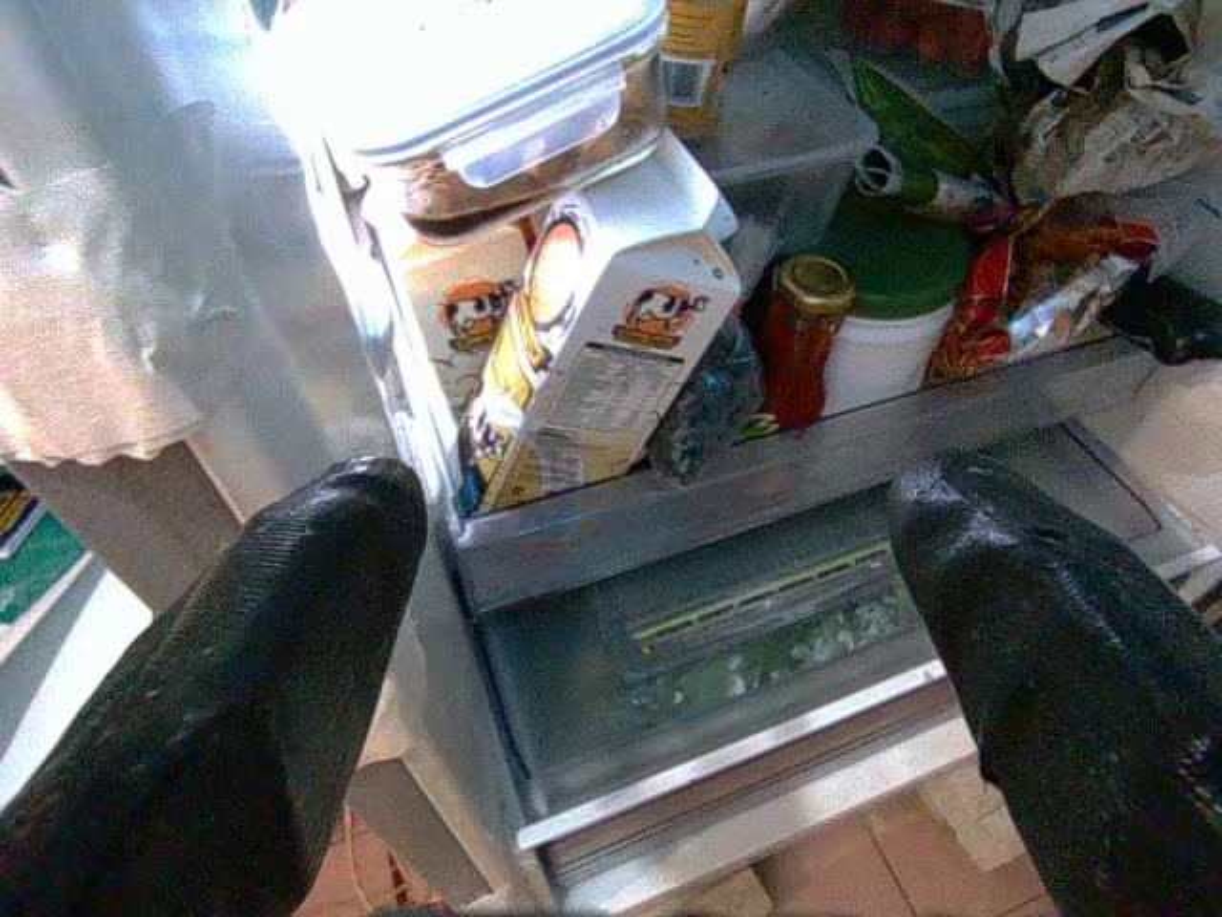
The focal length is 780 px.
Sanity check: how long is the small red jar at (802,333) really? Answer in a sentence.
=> It measures roughly 9.5cm.
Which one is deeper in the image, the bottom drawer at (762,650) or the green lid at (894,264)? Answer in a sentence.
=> It's the bottom drawer.
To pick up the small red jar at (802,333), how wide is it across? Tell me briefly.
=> About 3.5cm, judging by the image.
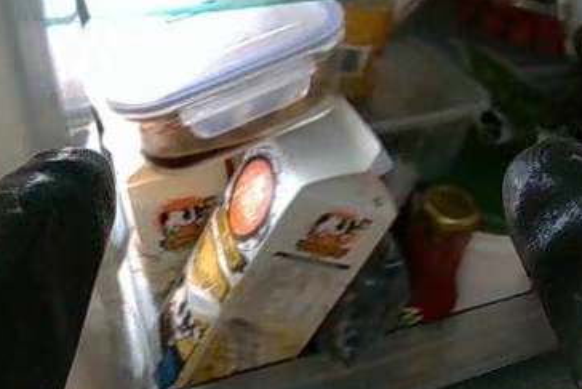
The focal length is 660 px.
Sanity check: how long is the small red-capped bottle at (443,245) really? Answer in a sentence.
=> It measures roughly 8.8cm.
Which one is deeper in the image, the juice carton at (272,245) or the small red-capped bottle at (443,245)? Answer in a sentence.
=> It's the small red-capped bottle.
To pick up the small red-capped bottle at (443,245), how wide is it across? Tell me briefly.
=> About 4.3cm, judging by the image.
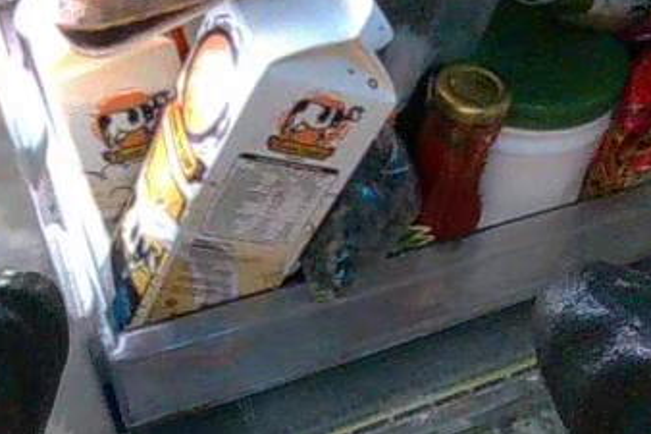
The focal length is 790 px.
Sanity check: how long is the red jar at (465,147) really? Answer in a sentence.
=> It measures roughly 9.3cm.
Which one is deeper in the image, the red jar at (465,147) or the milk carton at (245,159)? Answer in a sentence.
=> It's the red jar.
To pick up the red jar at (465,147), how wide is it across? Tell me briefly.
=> About 3.8cm, judging by the image.
